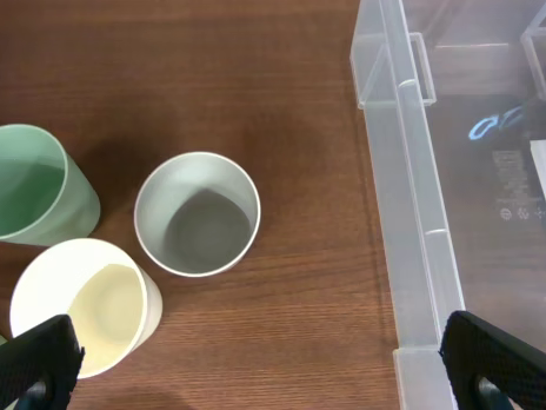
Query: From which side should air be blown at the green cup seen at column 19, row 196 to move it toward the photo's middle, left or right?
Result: Left
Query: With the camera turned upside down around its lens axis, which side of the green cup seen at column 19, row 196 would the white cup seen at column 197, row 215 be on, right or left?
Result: Left
